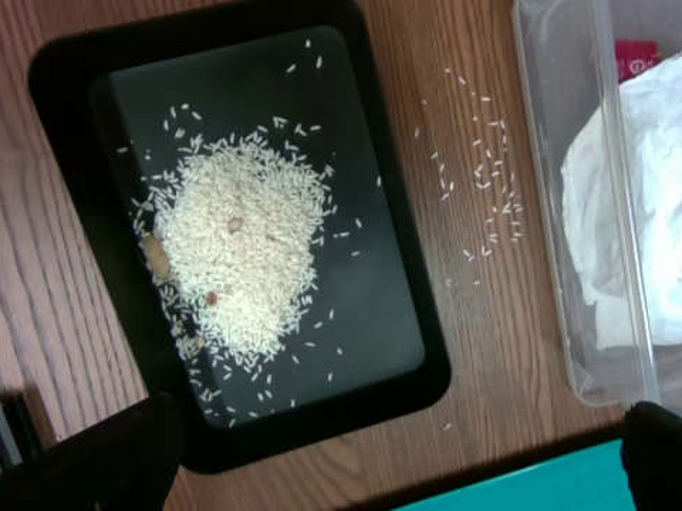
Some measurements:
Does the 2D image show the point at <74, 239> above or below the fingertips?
Above.
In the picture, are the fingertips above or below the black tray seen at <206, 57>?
Below.
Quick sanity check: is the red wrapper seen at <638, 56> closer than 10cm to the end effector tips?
No.
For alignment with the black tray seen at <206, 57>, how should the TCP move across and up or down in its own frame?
Left: 12.6cm, up: 5.8cm.
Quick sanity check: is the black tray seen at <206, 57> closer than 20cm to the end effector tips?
No.
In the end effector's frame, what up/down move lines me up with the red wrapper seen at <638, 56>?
Up: 5.9cm.
